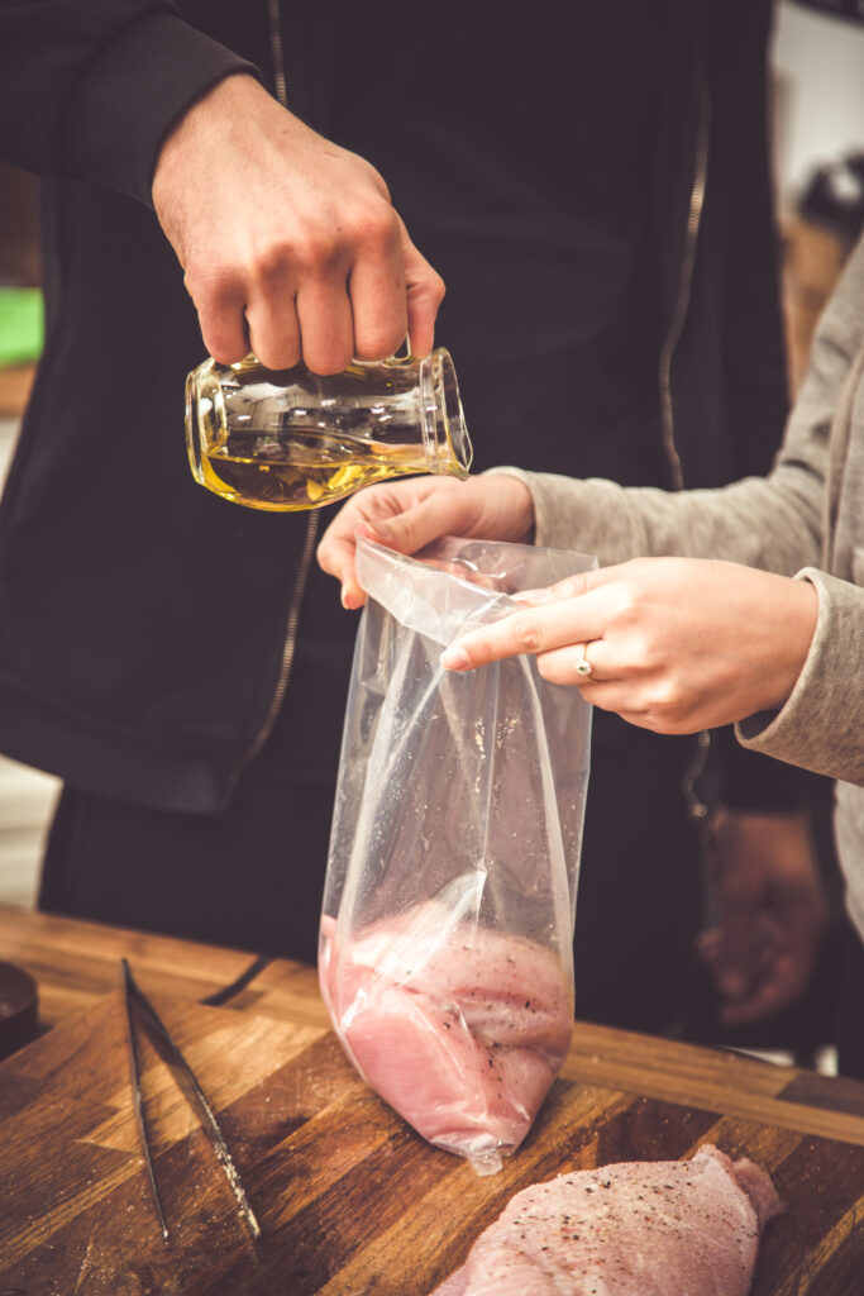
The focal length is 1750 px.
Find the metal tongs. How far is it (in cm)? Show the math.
Pixel: (187, 1089)
Opposite edges: (120, 959), (253, 1237)
Size in the image = sqrt((253 - 120)^2 + (1237 - 959)^2) = 308 px
Actual size ≈ 15.8 cm
Depth = focal length * actual size / size in the image = 1750 * 15.8 / 308 = 89.8 cm
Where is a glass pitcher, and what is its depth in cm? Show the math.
Pixel: (321, 428)
Opposite edges: (186, 438), (464, 420)
Size in the image = sqrt((464 - 186)^2 + (438 - 420)^2) = 279 px
Actual size ≈ 13.2 cm
Depth = focal length * actual size / size in the image = 1750 * 13.2 / 279 = 82.8 cm
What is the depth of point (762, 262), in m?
1.259
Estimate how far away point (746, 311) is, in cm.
125.9
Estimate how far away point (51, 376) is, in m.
1.105
